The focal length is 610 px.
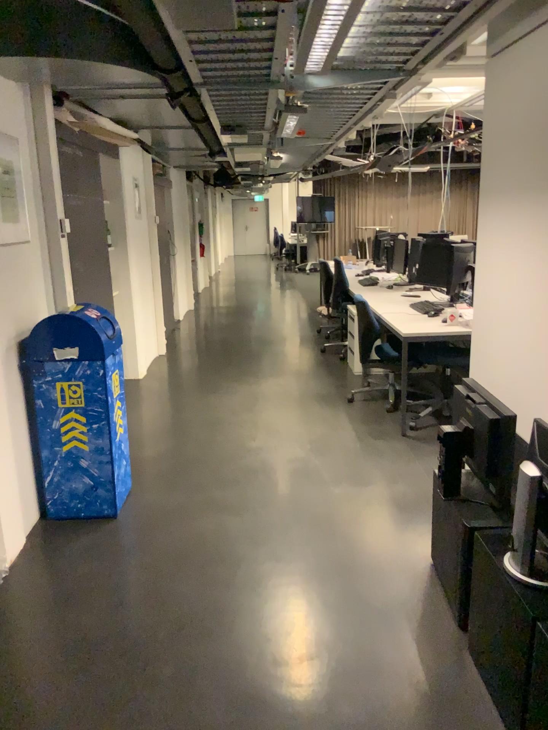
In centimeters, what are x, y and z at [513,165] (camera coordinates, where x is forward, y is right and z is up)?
(214, 85, 67)

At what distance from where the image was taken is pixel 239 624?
91.5 inches

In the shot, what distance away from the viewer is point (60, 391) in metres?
3.02

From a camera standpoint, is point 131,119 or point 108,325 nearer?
point 108,325

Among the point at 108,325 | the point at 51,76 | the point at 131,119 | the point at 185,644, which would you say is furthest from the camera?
the point at 131,119

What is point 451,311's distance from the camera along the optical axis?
4312 mm

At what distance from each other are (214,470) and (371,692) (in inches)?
75.1

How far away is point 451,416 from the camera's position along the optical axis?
246cm

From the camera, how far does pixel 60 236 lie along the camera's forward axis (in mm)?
3244

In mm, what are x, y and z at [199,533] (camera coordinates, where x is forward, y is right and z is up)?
(2998, -359, -868)

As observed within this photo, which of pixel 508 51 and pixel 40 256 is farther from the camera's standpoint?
pixel 40 256

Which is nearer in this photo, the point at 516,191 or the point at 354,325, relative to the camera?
the point at 516,191

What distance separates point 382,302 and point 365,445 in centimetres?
125

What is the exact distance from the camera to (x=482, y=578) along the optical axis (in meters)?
2.01

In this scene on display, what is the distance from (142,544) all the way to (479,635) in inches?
62.3

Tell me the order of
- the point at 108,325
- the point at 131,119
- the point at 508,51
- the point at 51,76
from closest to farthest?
1. the point at 508,51
2. the point at 51,76
3. the point at 108,325
4. the point at 131,119

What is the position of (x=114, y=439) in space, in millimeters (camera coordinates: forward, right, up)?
(3174, -826, -428)

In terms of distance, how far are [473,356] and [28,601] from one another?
2.05m

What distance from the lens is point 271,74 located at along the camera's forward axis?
2.66 meters

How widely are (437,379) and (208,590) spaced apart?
103 inches

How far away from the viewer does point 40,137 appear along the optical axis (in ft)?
9.90

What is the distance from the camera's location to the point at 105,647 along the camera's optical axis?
2213mm

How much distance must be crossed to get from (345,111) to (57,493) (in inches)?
112
